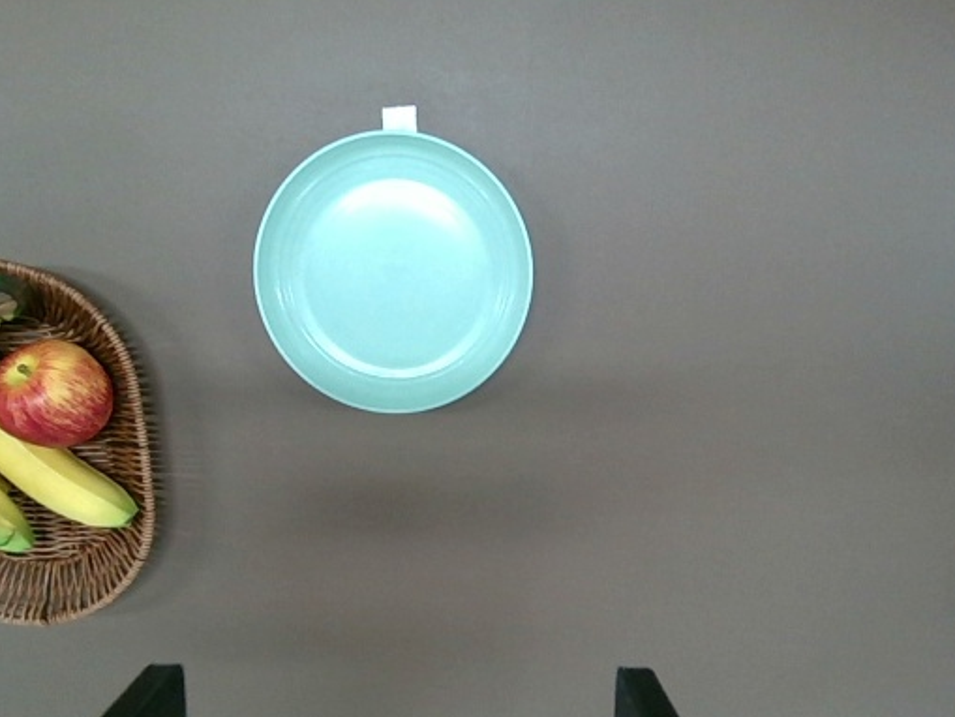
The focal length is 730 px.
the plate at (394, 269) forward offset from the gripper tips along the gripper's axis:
38.2 cm
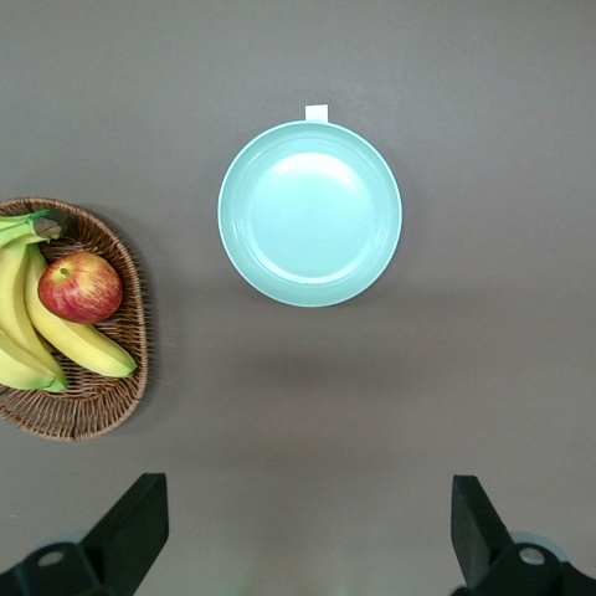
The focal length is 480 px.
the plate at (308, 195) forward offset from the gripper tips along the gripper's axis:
38.2 cm
